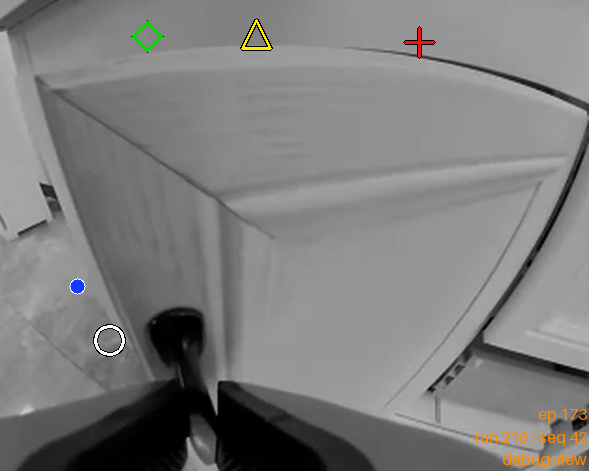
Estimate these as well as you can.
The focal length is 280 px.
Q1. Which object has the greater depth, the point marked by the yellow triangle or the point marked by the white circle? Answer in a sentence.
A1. Between the point marked by the yellow triangle and the point marked by the white circle, the more distant from the lens is the point marked by the white circle.

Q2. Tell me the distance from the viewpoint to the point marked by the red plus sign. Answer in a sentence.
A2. The point marked by the red plus sign has a depth from the camera of 0.169 meters.

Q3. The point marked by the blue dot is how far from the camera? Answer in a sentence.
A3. The camera depth at the point marked by the blue dot is 0.780 meters.

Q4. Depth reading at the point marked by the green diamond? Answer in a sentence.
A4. The depth of the point marked by the green diamond is 0.205 meters.

